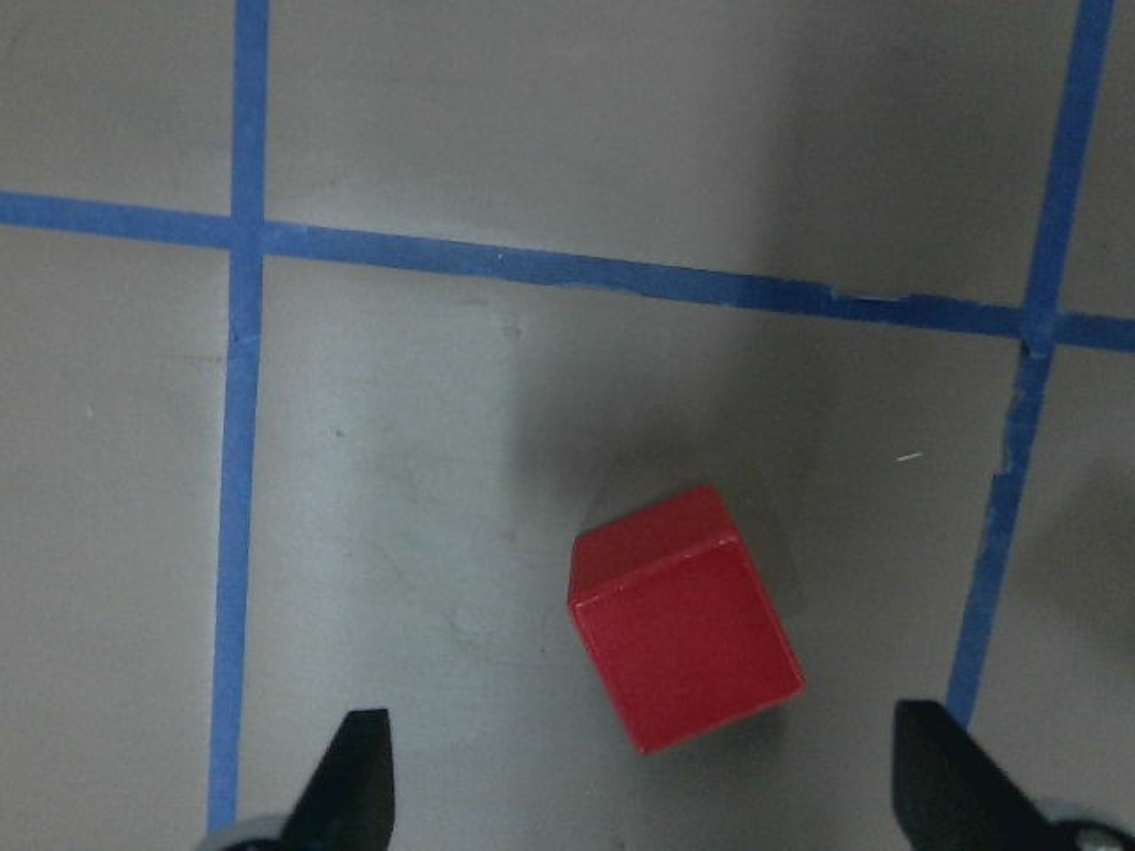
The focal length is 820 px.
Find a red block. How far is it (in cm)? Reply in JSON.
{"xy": [680, 628], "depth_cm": 21.1}
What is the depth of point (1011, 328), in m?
0.244
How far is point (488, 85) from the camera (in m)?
0.235
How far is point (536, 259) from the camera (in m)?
0.244
